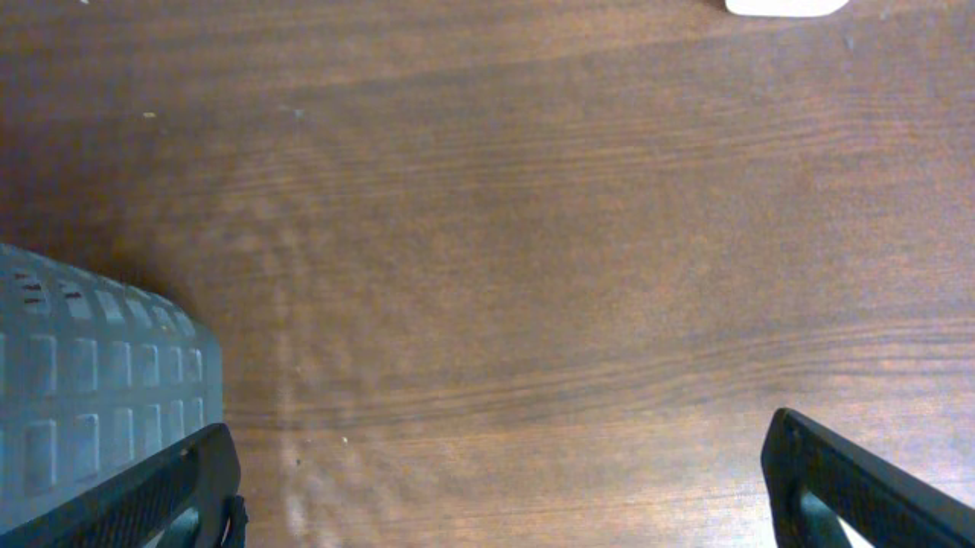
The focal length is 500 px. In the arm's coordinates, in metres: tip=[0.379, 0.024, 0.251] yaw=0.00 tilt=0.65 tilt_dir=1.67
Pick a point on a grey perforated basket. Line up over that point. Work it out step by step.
Grey perforated basket: at (110, 360)
Spot straight below the gripper: (515, 393)
Error right in the image ~ -0.195 m
Error up in the image ~ 0.018 m
Image right, in the arm's axes = (cos(yaw), sin(yaw)) = (cos(0.00), sin(0.00)) = (1.000, 0.000)
Image up, in the arm's axes = (-sin(yaw), cos(yaw)) = (0.000, 1.000)
Move = error right * image right + error up * image up = -0.195 * (1.000, 0.000) + 0.018 * (0.000, 1.000) = (-0.195, 0.018) m
Target = tip + move = (0.379, 0.024) + (-0.195, 0.018) = (0.184, 0.042) m
Length of the move = sqrt((-0.195)**2 + 0.018**2) = 0.196 m
Lined up to begin with (within 0.02 m)? 0.196 >= 0.02, so no
